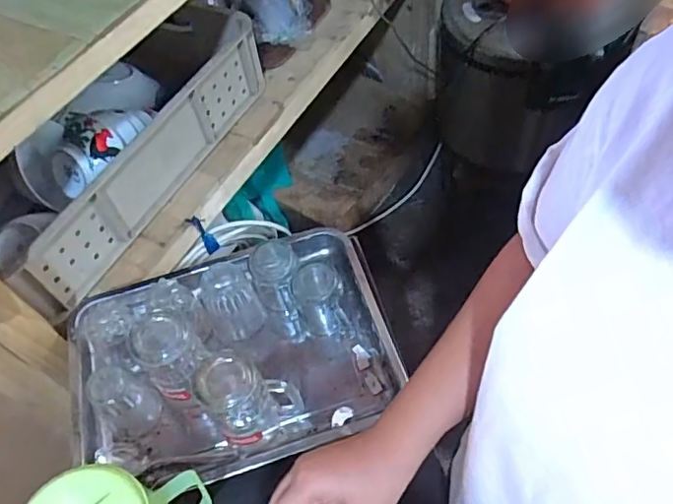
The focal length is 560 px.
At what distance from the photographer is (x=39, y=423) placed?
801mm

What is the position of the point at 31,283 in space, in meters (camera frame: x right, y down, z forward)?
(-0.394, 0.040, 0.724)

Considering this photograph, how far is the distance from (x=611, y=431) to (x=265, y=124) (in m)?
0.861

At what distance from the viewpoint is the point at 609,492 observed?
265mm

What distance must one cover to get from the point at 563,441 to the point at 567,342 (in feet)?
0.171

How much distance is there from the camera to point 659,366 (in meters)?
0.247

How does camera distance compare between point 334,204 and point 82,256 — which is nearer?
point 82,256

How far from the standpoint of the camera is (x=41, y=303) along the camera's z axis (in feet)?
2.482

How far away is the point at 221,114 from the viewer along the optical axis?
0.969 meters

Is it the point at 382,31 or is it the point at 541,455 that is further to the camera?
the point at 382,31

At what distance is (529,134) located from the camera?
1197 mm

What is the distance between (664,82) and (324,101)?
1.439 m

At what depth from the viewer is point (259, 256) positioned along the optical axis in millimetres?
732

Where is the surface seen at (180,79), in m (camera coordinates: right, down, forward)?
(-0.296, -0.329, 1.066)

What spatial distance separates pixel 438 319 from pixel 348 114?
0.670 m

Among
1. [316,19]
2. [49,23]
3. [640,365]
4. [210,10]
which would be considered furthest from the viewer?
[316,19]

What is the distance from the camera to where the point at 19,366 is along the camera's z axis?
27.62 inches

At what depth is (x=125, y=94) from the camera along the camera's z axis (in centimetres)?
100.8

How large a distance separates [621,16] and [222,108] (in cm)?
93.7

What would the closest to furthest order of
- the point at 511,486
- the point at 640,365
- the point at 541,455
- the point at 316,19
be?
1. the point at 640,365
2. the point at 541,455
3. the point at 511,486
4. the point at 316,19

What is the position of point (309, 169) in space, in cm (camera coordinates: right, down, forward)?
(-7.3, -22.5, 153.4)

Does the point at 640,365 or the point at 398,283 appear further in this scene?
the point at 398,283

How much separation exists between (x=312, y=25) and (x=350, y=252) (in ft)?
1.892
